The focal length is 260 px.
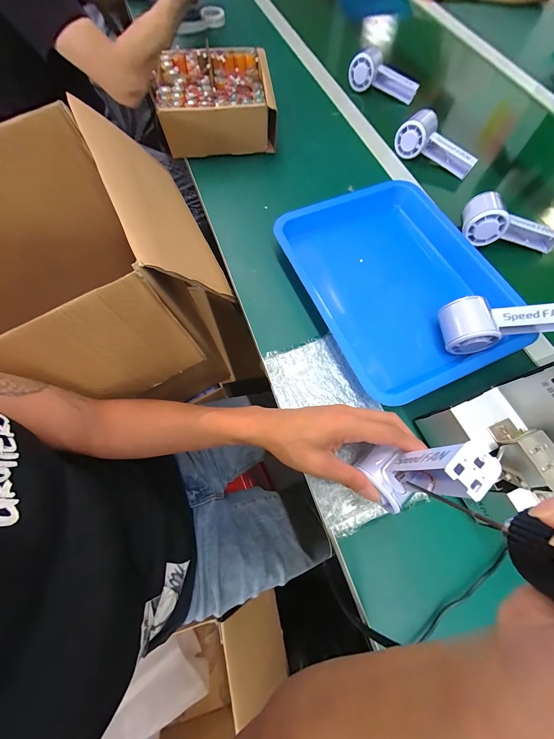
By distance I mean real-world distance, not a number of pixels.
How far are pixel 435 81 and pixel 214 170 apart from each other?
134.5cm

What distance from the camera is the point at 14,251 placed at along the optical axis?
51.4 cm

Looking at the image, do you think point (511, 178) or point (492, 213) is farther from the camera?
point (511, 178)

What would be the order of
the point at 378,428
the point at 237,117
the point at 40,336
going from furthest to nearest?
the point at 237,117 → the point at 40,336 → the point at 378,428

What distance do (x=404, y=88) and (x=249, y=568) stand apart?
1.038 m

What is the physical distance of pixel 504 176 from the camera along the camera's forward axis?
795mm

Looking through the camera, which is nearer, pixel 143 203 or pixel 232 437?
pixel 232 437

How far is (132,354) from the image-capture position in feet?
1.142

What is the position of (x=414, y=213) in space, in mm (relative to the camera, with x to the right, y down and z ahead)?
(248, -281, 473)

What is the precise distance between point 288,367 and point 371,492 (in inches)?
6.86

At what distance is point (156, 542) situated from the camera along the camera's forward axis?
36.3 centimetres

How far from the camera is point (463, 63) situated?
1.076m

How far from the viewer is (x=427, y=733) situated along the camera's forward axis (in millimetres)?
110

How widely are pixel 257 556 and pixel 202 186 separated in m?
0.740

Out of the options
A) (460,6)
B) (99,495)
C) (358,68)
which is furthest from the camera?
(460,6)

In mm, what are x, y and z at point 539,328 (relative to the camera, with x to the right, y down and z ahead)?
(334, -52, 333)

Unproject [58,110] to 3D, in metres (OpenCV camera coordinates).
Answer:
(-0.327, -0.388, 0.392)

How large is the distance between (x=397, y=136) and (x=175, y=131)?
1.376ft

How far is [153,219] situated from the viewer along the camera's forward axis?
64.2 cm

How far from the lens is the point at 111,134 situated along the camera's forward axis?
1.438 ft

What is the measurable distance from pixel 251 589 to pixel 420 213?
27.93 inches

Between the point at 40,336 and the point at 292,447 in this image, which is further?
the point at 40,336

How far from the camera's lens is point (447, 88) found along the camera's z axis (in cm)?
115.2
